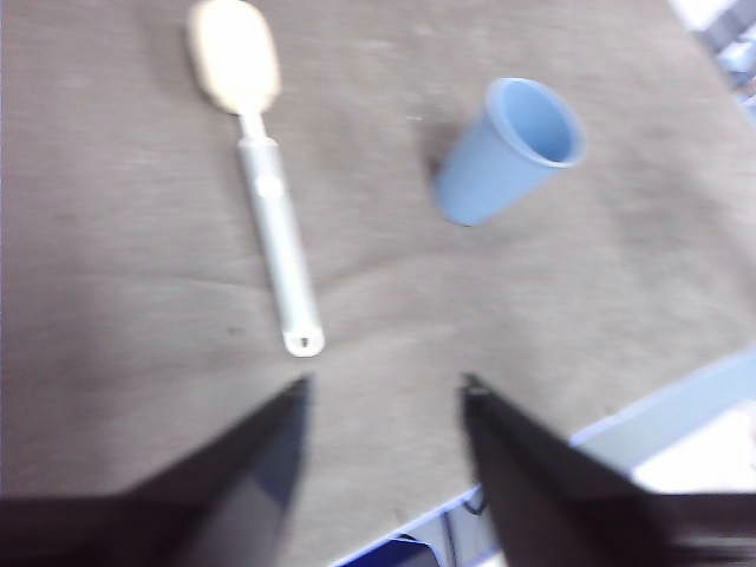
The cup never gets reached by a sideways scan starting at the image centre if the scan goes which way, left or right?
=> Left
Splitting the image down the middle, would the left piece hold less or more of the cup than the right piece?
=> Less
